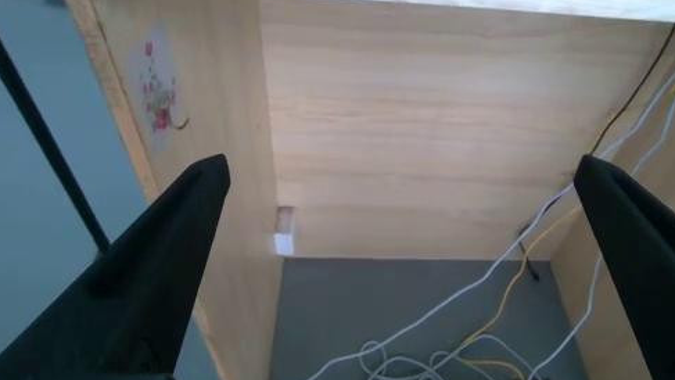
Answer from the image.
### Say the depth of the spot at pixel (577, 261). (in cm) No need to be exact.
about 111 cm

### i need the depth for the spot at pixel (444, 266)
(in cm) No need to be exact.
about 122 cm

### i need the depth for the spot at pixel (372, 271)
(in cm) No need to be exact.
about 122 cm

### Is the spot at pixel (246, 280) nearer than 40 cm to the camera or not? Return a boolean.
false

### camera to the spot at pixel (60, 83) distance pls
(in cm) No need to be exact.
about 167 cm

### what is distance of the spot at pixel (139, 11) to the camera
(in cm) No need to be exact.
about 32 cm

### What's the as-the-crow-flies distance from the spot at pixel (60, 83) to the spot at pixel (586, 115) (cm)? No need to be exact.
about 163 cm

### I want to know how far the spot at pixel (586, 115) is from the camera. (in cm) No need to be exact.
about 90 cm

